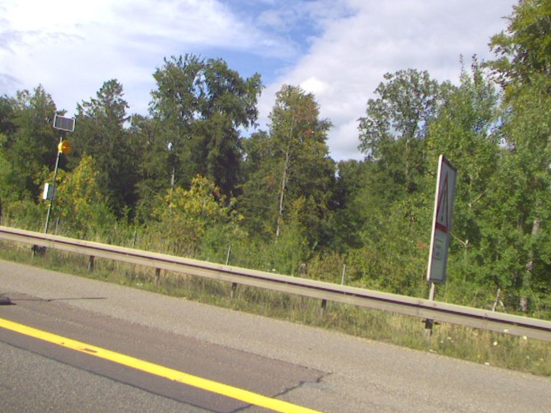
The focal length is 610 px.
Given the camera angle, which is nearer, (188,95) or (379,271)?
(379,271)

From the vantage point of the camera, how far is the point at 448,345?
10.0 meters

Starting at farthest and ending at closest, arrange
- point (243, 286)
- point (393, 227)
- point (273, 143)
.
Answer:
point (273, 143), point (393, 227), point (243, 286)

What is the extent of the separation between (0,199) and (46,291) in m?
27.3

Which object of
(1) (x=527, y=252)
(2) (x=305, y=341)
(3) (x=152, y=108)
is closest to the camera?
(2) (x=305, y=341)

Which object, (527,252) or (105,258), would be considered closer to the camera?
(105,258)

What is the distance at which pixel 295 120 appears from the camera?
66.0m

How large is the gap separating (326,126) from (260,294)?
6531cm

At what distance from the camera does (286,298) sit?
12595mm

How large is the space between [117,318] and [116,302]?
139 centimetres

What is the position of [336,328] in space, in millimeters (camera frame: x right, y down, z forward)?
(1066, 2094, 10958)

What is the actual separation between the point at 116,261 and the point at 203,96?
62163 millimetres

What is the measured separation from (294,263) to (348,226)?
50282 mm

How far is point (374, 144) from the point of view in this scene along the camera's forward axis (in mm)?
71809

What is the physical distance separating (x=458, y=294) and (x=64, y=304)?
12550 millimetres

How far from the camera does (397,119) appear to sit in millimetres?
68956

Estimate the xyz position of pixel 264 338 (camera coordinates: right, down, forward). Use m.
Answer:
(-0.18, 1.82, 8.71)

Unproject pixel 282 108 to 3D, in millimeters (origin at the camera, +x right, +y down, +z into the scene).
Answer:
(569, -10253, 67512)

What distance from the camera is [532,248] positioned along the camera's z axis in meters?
21.1

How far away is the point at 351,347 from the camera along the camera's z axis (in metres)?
8.98

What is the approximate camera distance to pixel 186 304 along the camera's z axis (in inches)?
437

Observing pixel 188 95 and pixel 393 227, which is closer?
pixel 393 227

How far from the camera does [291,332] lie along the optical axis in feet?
31.3
